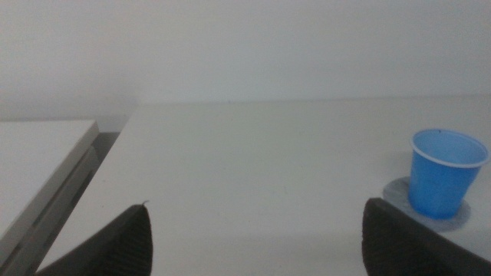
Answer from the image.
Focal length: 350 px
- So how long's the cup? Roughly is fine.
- around 9 centimetres
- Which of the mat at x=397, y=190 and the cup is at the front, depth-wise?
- the cup
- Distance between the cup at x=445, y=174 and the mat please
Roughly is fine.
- around 9 centimetres
